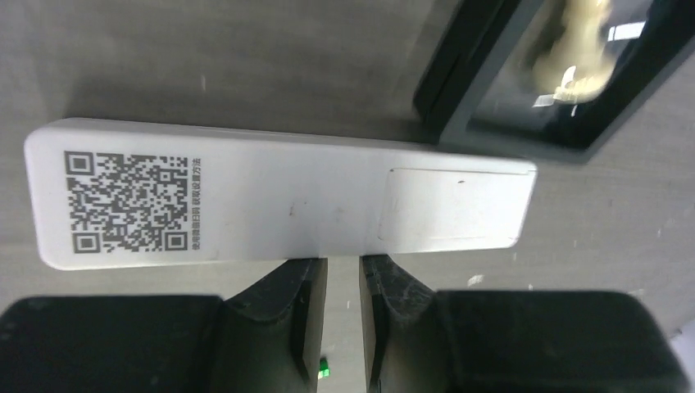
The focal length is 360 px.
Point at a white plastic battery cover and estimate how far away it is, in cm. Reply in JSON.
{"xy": [157, 194], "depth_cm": 8.6}
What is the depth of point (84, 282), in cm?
13.1
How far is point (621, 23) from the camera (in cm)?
10.1
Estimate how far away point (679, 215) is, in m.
0.24
